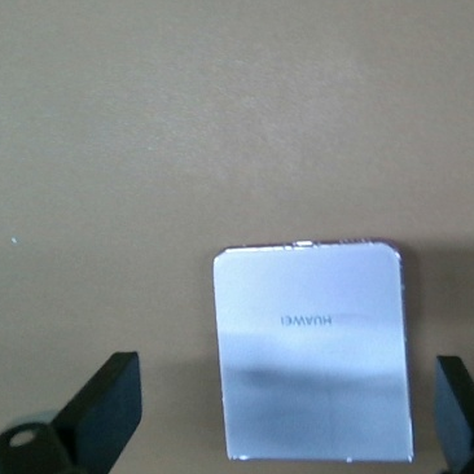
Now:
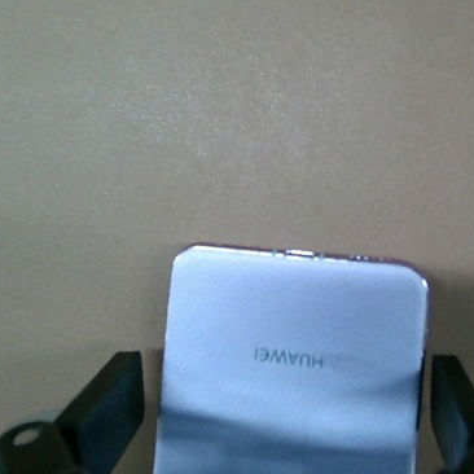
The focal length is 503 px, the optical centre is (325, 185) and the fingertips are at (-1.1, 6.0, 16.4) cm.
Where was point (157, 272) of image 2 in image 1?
[200, 270]
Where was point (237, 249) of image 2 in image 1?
[258, 247]
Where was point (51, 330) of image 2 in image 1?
[130, 321]
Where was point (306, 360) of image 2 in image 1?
[319, 320]
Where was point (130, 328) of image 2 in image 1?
[187, 313]
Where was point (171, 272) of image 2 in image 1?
[213, 270]
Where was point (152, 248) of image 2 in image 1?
[193, 252]
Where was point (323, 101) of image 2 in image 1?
[311, 108]
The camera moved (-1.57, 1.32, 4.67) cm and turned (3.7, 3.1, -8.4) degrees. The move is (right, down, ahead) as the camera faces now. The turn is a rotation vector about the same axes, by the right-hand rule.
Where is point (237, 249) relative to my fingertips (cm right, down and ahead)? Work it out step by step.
In image 1: (258, 247)
Lens distortion: small
Without the rotation = (258, 247) rotated by (-3.7, -3.1, 8.4) degrees = (218, 268)
Disparity in x = 218 - 237 = -19 px
Pixels from centre = 218 - 325 = -107 px
Depth = (focal length · move right - pixels from centre · move ahead) / disparity = (503 · (-1.57) - (-107) · 4.67) / (-19) = (-789.71 - (-499.69)) / (-19) = -290.02 / (-19) = 15.3 cm
Right of the camera = (x - centre x) · depth / focal length = (237 - 325) · 15.3 / 503 = -2.7 cm
Down from the camera = (y - centre y) · depth / focal length = (249 - 185) · 15.3 / 503 = 1.9 cm
From the fingertips = (right, down, depth) - fingertips = (-2.7, 1.9, 15.3) - (-1.1, 6.0, 16.4) = (-1.6, -4.1, -1.1) cm
Would closing now pinch that exact spot? no
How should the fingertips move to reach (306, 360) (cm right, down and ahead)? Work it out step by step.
In image 1: (319, 320)
Lens distortion: small
Without the rotation = (319, 320) rotated by (-3.7, -3.1, 8.4) degrees = (269, 351)
Disparity in x = 269 - 306 = -37 px
Pixels from centre = 269 - 325 = -56 px
Depth = (focal length · move right - pixels from centre · move ahead) / disparity = (503 · (-1.57) - (-56) · 4.67) / (-37) = (-789.71 - (-261.52)) / (-37) = -528.19 / (-37) = 14.3 cm
Right of the camera = (x - centre x) · depth / focal length = (306 - 325) · 14.3 / 503 = -0.5 cm
Down from the camera = (y - centre y) · depth / focal length = (360 - 185) · 14.3 / 503 = 5.0 cm
From the fingertips = (right, down, depth) - fingertips = (-0.5, 5.0, 14.3) - (-1.1, 6.0, 16.4) = (0.6, -1.0, -2.1) cm
Would closing now pinch that exact spot? maybe
